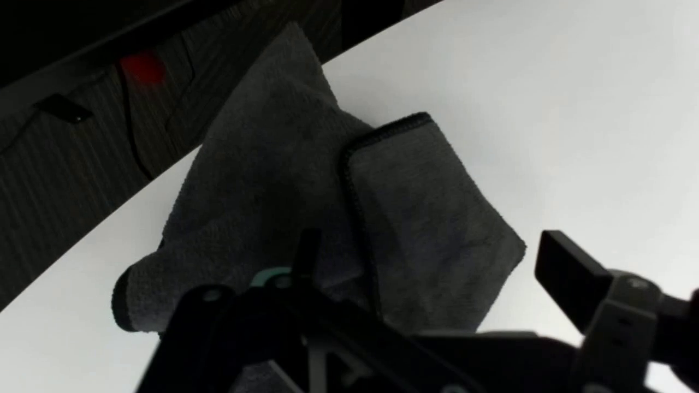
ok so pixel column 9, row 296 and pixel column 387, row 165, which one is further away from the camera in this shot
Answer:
pixel column 9, row 296
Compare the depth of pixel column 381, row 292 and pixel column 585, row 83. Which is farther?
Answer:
pixel column 585, row 83
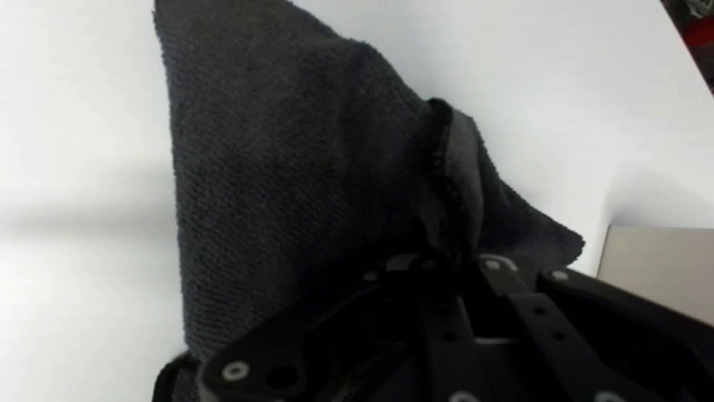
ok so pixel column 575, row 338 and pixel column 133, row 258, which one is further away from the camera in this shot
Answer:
pixel column 133, row 258
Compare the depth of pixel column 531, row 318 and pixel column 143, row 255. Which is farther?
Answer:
pixel column 143, row 255
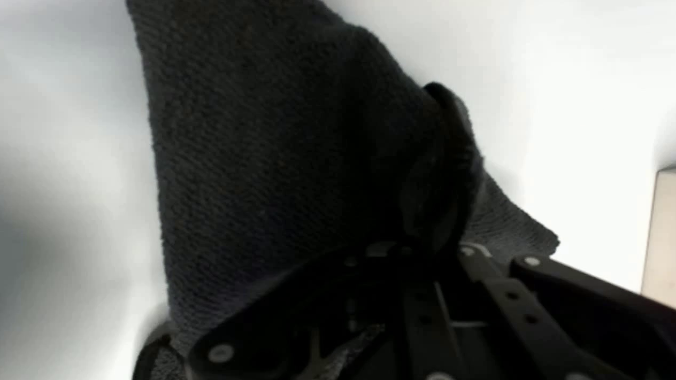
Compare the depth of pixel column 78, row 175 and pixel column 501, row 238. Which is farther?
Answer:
pixel column 501, row 238
